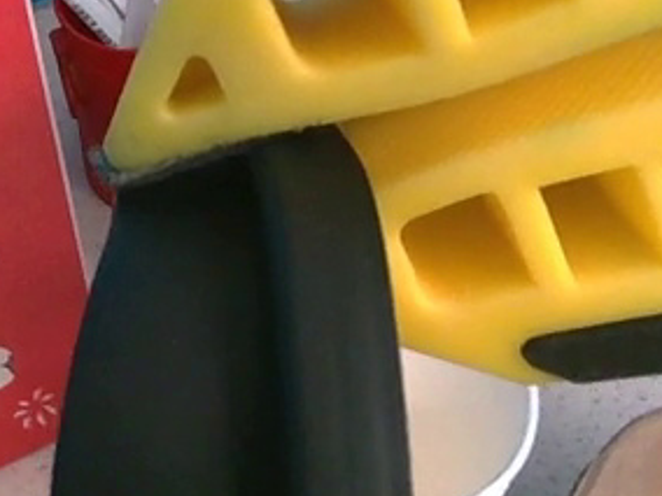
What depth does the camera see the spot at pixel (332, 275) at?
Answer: 73 millimeters
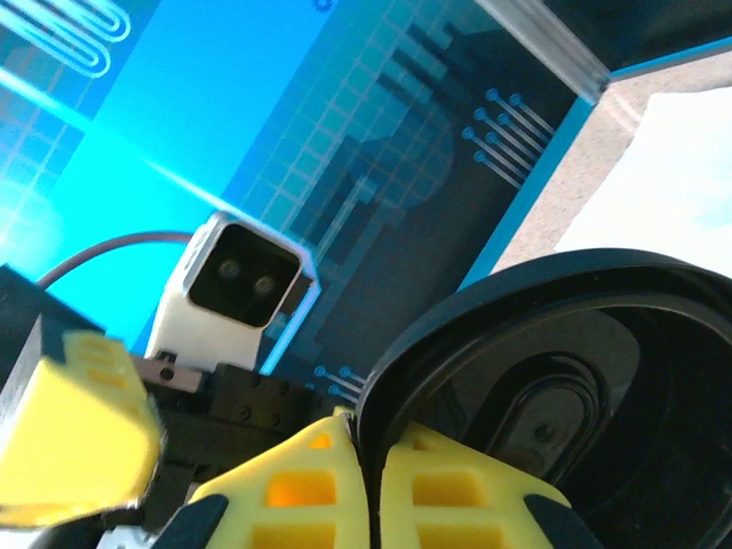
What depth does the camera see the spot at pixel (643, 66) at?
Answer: 653 millimeters
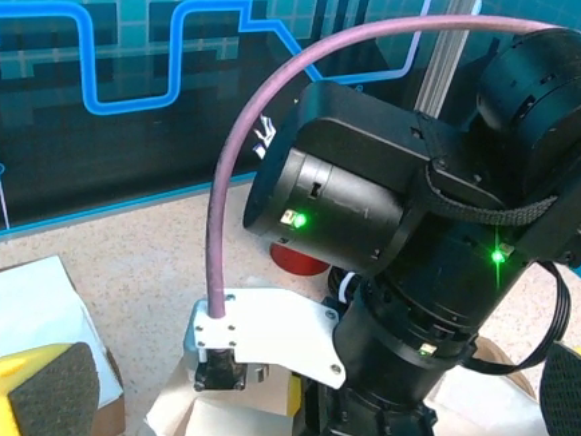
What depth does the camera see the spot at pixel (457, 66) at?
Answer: 990 millimeters
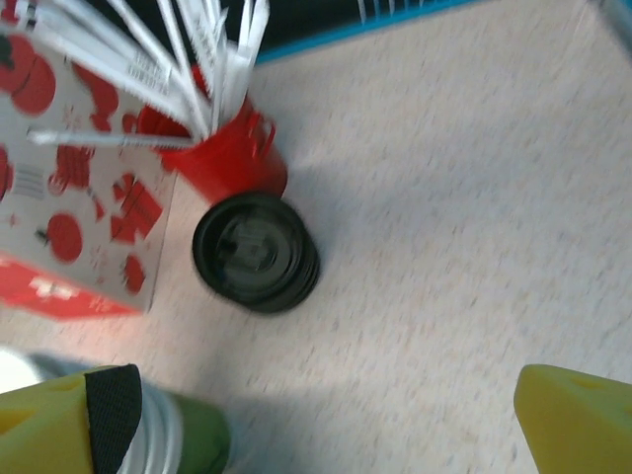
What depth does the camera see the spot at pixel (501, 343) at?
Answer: 288 millimeters
